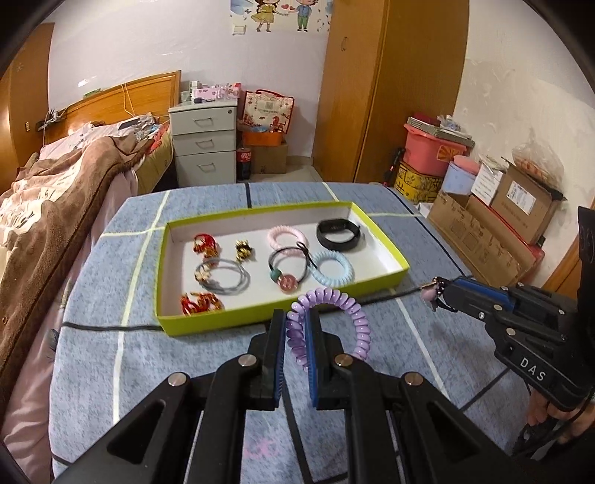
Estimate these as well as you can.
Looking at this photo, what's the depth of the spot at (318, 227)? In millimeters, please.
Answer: about 313mm
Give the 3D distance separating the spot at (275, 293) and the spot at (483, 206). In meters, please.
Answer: about 0.922m
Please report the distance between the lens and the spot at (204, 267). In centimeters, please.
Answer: about 25.6cm
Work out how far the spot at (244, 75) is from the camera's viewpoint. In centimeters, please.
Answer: about 124.8cm
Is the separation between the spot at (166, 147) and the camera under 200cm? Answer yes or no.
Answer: yes
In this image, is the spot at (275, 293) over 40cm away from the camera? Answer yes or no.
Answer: no
